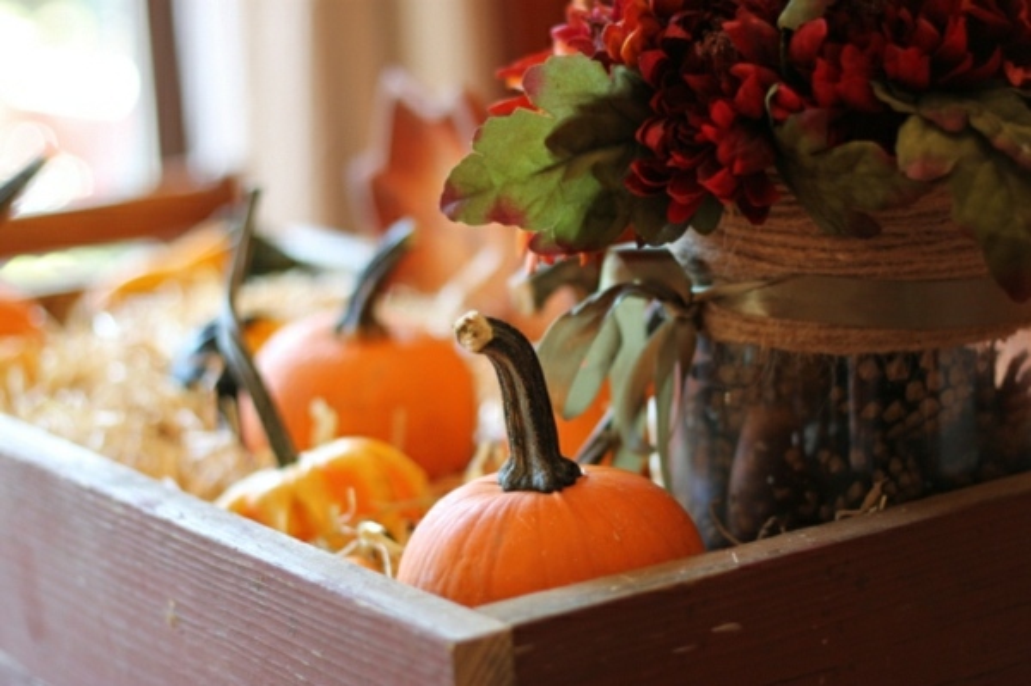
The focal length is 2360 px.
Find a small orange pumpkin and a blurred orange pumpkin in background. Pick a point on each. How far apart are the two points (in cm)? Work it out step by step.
Small orange pumpkin: at (322, 470), depth ≈ 82.3 cm
Blurred orange pumpkin in background: at (370, 377), depth ≈ 92.7 cm
Offset across the image ≈ 3.3 cm
Depth offset = 92.7 - 82.3 = 10.4 cm
Distance = √(offset across the image² + depth offset²) = √(3.3² + 10.4²) = 10.9 cm
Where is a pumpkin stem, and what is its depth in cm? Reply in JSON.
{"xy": [241, 349], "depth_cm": 85.3}
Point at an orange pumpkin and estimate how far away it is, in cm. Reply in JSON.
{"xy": [538, 502], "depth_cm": 68.5}
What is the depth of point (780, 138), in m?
0.679
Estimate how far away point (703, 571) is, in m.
0.648
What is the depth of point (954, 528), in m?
0.688
